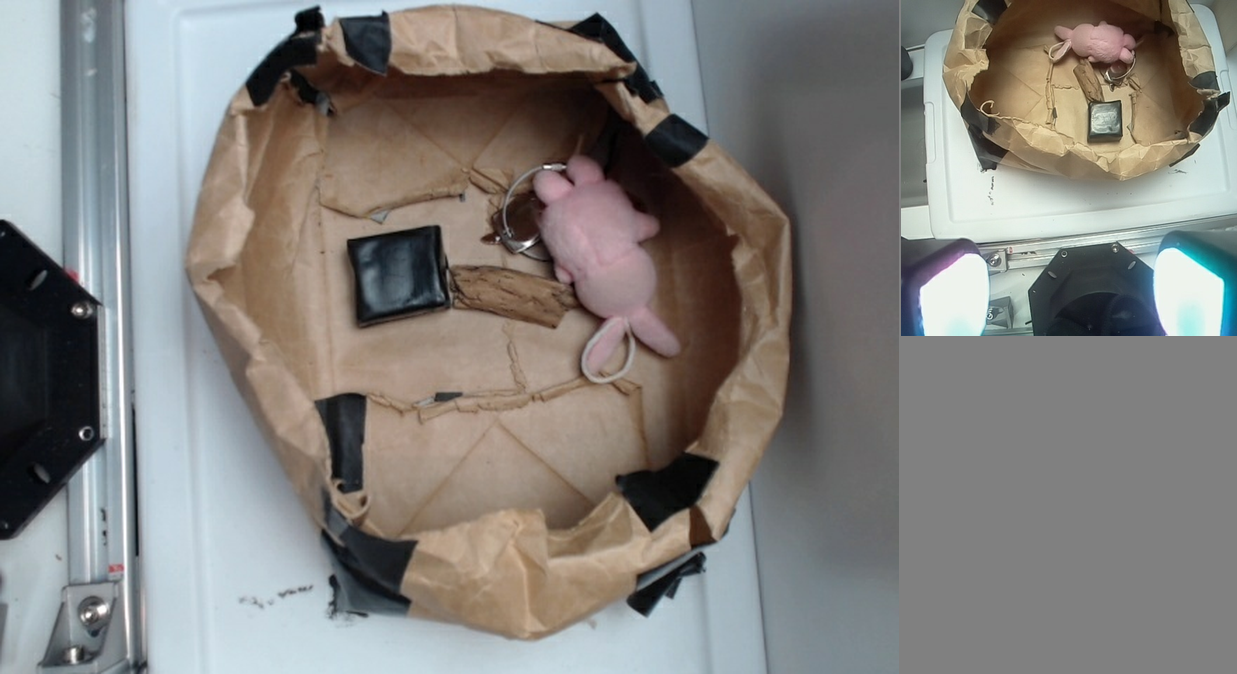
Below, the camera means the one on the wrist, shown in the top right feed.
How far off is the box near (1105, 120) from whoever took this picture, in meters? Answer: The box near (1105, 120) sits about 0.277 m away.
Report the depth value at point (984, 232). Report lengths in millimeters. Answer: Estimated at 283 mm.
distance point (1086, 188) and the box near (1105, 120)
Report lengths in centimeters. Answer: 8.6 cm or so.
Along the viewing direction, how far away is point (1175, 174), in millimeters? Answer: The camera is 297 mm from point (1175, 174).
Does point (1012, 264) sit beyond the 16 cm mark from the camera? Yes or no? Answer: Yes.
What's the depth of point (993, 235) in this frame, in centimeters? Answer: I'd estimate 28.3 cm.
